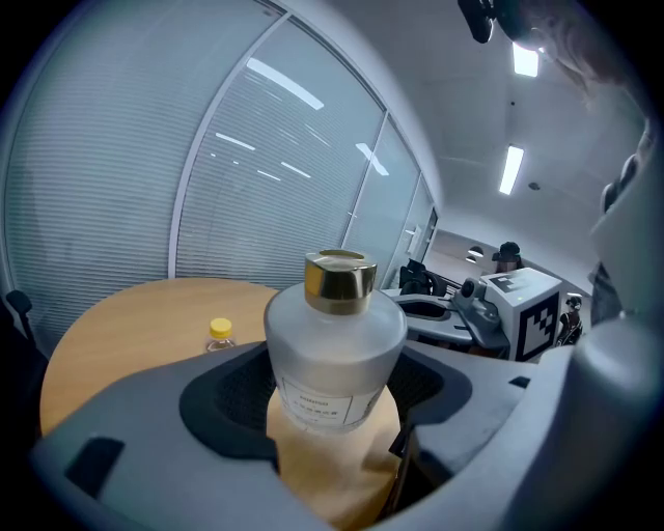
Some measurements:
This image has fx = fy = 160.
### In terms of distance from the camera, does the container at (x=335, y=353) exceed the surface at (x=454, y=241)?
No

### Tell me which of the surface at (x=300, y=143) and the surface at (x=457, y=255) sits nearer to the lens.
Depth-wise, of the surface at (x=300, y=143) and the surface at (x=457, y=255), the nearer is the surface at (x=300, y=143).

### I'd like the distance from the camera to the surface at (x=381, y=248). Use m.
The surface at (x=381, y=248) appears at a camera distance of 1.76 meters.

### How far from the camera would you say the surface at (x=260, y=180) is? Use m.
The depth at the surface at (x=260, y=180) is 0.70 meters.

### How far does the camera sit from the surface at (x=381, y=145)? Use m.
The surface at (x=381, y=145) lies at roughly 1.16 meters from the camera.

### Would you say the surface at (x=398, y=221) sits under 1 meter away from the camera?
No

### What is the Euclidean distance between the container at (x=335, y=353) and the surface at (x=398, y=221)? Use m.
The direct distance between the container at (x=335, y=353) and the surface at (x=398, y=221) works out to 2.06 meters.

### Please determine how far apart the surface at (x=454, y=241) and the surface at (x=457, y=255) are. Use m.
The segment joining the surface at (x=454, y=241) and the surface at (x=457, y=255) has a length of 0.45 meters.

